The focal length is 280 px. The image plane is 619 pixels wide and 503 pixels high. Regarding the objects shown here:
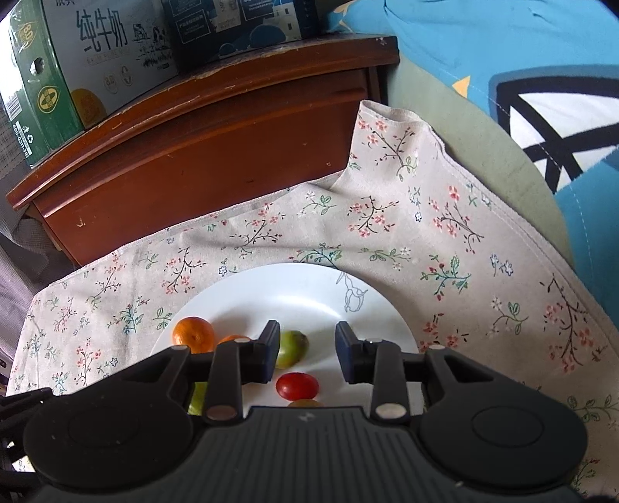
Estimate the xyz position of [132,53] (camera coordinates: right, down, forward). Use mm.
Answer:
(-238, -285, 265)

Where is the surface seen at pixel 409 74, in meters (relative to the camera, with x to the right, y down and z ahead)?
(0.094, -0.167, 0.207)

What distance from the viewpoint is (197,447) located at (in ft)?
0.14

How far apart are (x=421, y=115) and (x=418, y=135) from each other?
1.9cm

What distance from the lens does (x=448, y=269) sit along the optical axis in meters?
0.21

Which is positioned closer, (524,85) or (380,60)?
(524,85)

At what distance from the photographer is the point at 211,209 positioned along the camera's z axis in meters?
0.32

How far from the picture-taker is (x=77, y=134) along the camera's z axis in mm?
201

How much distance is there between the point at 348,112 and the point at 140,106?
205mm

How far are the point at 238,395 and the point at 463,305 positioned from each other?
188 mm

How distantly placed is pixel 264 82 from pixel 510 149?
20.1 centimetres

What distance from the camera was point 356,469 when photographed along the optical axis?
40mm

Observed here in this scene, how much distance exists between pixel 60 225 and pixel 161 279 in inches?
7.20

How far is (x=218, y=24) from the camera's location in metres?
0.34

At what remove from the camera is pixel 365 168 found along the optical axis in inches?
11.14

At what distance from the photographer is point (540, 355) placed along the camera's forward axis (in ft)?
0.40

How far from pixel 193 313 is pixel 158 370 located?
0.16 meters

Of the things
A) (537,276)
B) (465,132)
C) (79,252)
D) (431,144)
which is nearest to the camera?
(537,276)

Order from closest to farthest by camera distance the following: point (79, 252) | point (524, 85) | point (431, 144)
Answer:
point (524, 85)
point (431, 144)
point (79, 252)

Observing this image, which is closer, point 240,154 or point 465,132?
point 465,132

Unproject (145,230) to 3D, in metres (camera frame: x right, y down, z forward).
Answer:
(-0.199, -0.037, 0.318)

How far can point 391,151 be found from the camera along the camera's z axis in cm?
24.1
